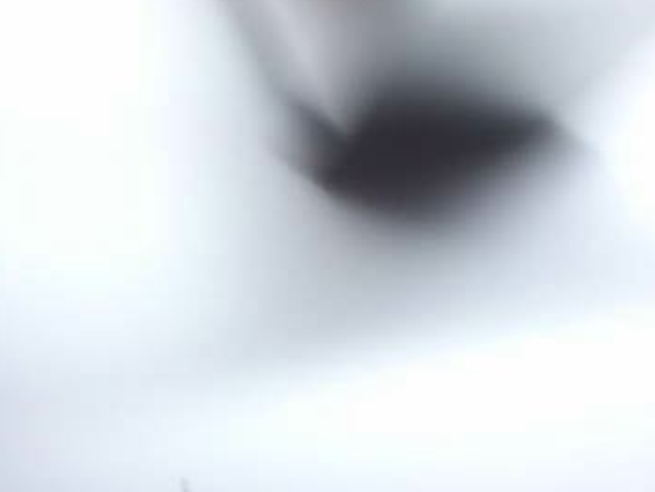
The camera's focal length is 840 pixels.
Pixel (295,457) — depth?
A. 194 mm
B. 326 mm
B. 326 mm
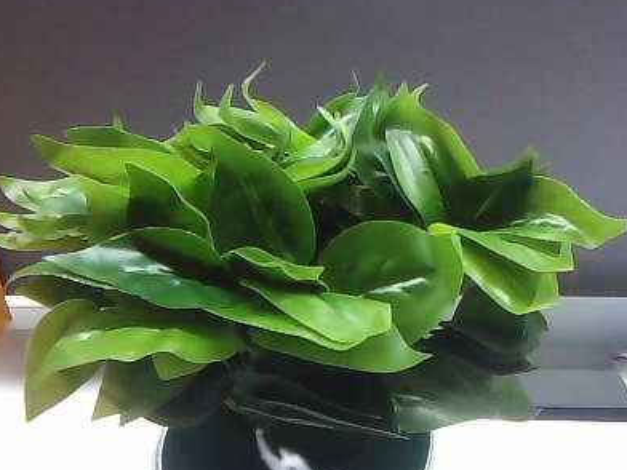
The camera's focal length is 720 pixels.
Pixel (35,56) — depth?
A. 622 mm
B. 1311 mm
A. 622 mm
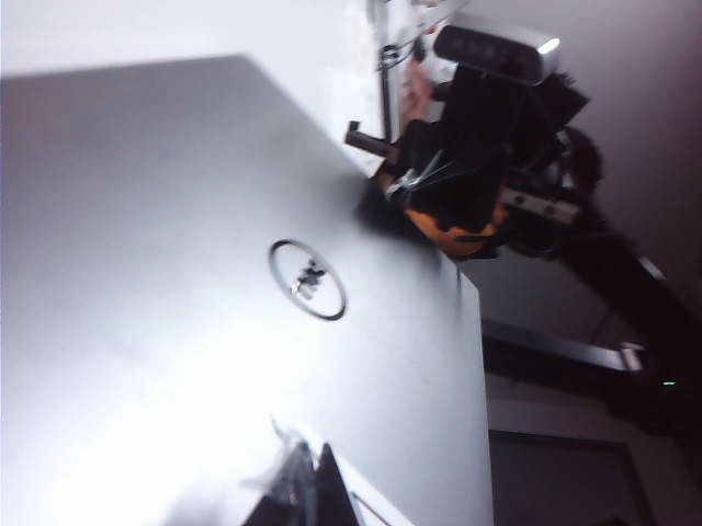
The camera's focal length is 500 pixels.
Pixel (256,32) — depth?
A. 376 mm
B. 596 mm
A. 376 mm
